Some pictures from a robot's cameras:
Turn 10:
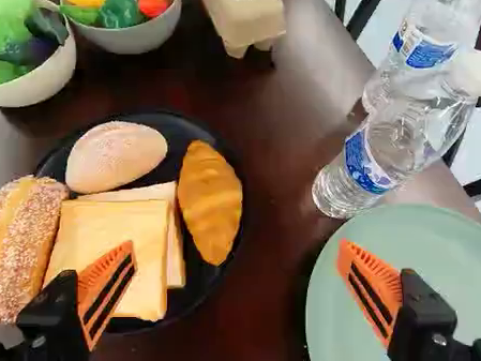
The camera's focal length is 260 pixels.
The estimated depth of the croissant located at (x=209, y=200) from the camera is 0.25m.
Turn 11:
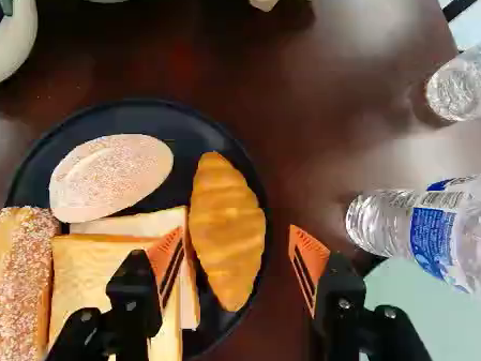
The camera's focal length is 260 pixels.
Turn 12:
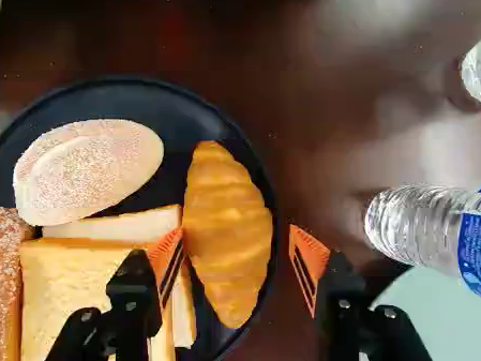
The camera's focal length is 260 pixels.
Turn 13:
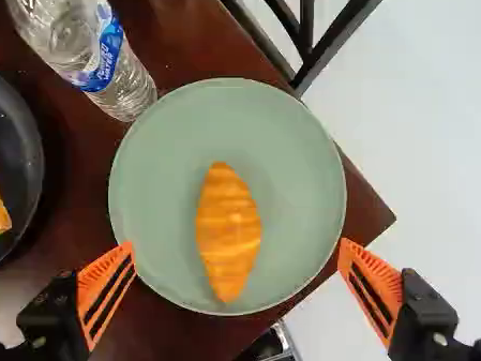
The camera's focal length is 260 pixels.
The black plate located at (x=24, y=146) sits 0.29m from the camera.
